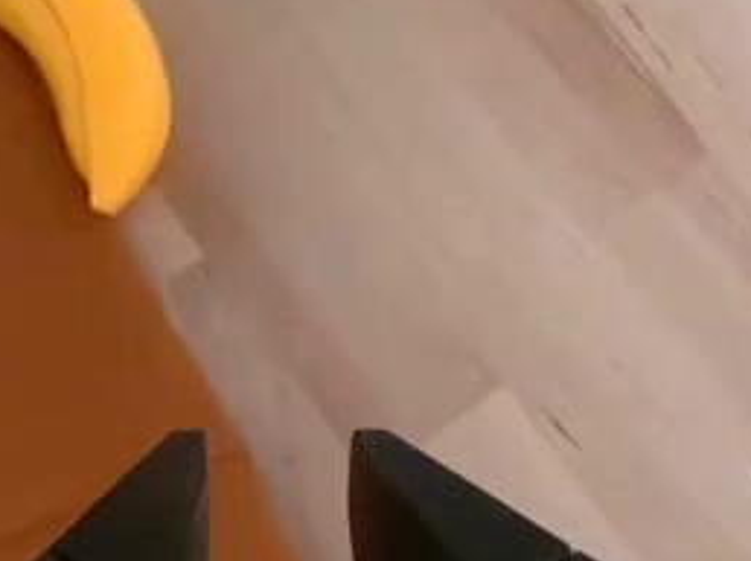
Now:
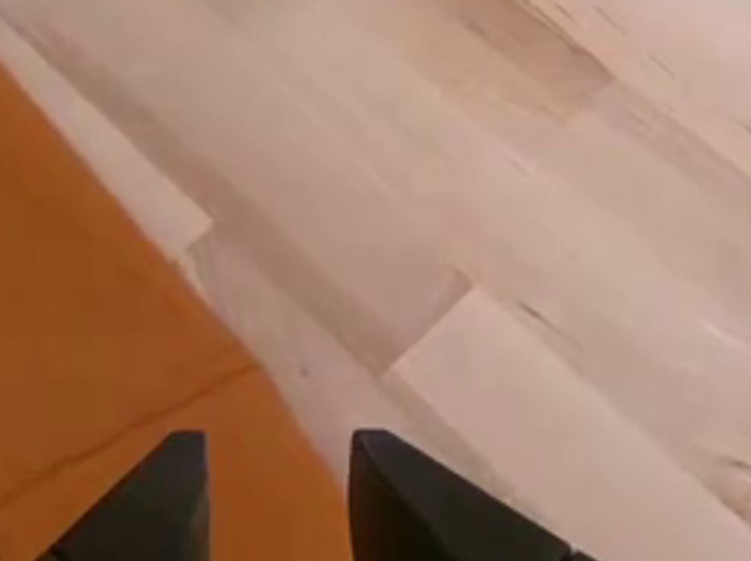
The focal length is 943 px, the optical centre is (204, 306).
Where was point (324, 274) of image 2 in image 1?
[330, 338]
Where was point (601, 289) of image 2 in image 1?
[643, 409]
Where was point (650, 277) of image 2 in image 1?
[701, 404]
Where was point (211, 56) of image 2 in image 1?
[233, 35]
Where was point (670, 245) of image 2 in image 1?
[731, 369]
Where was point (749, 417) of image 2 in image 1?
out of view
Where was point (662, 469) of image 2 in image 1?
out of view
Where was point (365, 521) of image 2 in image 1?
on the gripper
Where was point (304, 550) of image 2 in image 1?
out of view
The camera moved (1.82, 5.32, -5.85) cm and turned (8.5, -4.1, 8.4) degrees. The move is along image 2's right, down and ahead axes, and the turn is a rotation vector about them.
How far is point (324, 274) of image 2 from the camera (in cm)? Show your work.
Same point in image 1: (330, 338)
Lens distortion: small
With the camera's turn undone = (330, 338) rotated by (-8.5, 4.1, -8.4) degrees = (416, 456)
Parallax in y = 456 - 274 = 182 px
Pixels from centre = 456 - 306 = 150 px
Depth = (focal length * move down - pixels from centre * move ahead) / parallax = (943 * 5.32 - 150 * (-5.85)) / 182 = (5016.76 - (-877.5)) / 182 = 5894.26 / 182 = 32.4 cm
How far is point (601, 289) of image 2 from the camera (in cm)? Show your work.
Same point in image 1: (643, 409)
Lens distortion: small
With the camera's turn undone = (643, 409) rotated by (-8.5, 4.1, -8.4) degrees = (761, 485)
Parallax in y = 485 - 289 = 196 px
Pixels from centre = 485 - 306 = 179 px
Depth = (focal length * move down - pixels from centre * move ahead) / parallax = (943 * 5.32 - 179 * (-5.85)) / 196 = (5016.76 - (-1047.15)) / 196 = 6063.91 / 196 = 30.9 cm
